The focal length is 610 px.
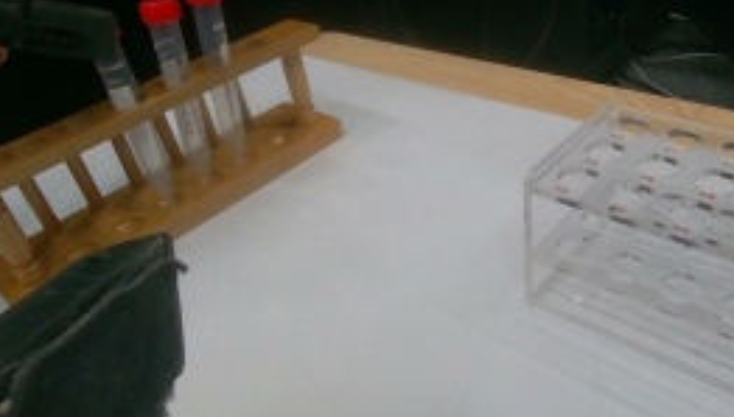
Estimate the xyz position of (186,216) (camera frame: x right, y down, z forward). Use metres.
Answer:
(-0.113, 0.006, 0.393)

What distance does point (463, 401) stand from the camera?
9.94 inches

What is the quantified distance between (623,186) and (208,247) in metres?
0.246

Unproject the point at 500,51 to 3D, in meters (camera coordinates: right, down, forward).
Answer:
(0.358, -0.419, 1.614)

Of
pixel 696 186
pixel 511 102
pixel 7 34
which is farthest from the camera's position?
pixel 511 102

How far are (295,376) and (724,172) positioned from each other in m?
0.205

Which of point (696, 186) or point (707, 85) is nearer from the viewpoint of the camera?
point (696, 186)

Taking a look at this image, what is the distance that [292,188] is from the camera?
1.366ft

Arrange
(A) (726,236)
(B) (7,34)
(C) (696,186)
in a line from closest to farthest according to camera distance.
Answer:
(A) (726,236) < (C) (696,186) < (B) (7,34)

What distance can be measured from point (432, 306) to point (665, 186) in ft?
0.405

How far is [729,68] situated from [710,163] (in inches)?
71.01

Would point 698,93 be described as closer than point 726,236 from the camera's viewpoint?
No

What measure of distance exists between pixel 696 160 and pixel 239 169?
285mm

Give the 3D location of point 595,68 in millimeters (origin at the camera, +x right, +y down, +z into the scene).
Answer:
(649, -397, 1688)

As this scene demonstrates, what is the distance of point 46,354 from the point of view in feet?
0.209

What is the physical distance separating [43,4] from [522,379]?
0.302 metres

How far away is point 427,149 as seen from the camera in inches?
16.87

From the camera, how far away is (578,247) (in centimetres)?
27.7

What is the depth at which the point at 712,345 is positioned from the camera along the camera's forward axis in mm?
248

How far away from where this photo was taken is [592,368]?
25.3 centimetres

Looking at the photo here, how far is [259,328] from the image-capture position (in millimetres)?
313

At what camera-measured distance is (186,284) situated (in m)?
0.354
